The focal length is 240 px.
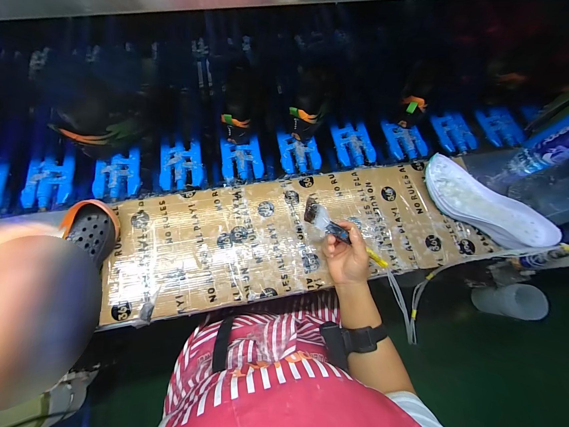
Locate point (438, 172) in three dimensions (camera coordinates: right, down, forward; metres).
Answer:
(0.332, -0.088, 0.529)

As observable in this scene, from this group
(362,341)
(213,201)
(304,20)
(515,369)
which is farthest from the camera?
(515,369)

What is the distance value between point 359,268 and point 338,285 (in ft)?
0.20

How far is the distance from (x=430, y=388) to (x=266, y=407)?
1307 mm

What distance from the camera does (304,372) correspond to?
0.890 feet

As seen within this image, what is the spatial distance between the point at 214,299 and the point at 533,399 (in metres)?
1.18

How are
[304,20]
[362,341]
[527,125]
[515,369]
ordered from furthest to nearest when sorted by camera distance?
[515,369] → [304,20] → [527,125] → [362,341]

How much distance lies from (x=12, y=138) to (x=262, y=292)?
690 millimetres

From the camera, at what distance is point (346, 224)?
1.423ft

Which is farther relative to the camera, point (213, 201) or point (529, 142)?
point (529, 142)

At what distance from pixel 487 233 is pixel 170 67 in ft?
3.00

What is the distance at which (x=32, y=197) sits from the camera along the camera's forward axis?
52.5 cm

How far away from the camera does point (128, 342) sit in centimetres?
101.3

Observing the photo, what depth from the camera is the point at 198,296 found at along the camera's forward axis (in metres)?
0.44

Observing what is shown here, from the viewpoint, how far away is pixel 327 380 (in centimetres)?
26.4

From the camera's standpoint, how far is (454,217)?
535 mm

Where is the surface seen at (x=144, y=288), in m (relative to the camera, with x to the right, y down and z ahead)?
(-0.252, 0.135, 0.441)

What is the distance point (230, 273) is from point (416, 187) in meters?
0.44

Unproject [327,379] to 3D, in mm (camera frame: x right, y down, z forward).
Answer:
(47, 181, 266)

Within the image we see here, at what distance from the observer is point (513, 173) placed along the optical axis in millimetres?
581

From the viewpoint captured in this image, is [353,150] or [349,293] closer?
[349,293]

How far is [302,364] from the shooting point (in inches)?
11.18

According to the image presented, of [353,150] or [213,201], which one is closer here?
[213,201]
